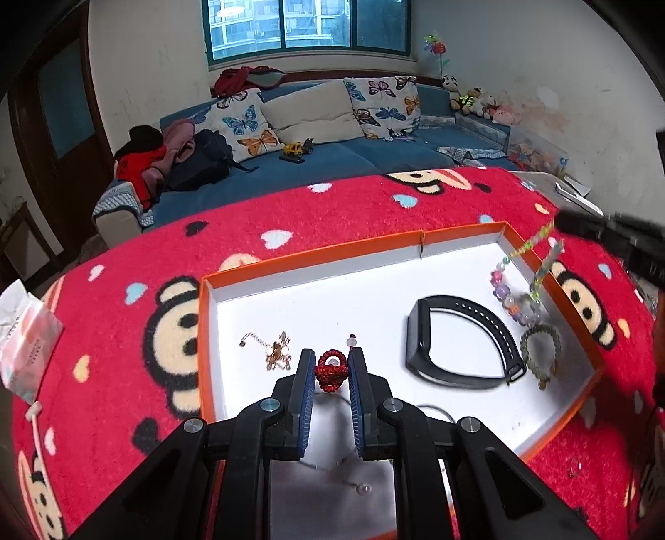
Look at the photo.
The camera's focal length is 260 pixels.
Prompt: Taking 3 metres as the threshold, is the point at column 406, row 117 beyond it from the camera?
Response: nope

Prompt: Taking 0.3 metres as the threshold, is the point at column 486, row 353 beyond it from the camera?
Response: nope

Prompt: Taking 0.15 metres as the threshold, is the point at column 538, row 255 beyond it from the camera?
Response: yep

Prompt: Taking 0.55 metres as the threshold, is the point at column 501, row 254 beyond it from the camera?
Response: nope

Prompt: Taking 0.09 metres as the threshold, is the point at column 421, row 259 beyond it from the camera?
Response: yep

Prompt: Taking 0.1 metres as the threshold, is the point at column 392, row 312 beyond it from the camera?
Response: yep

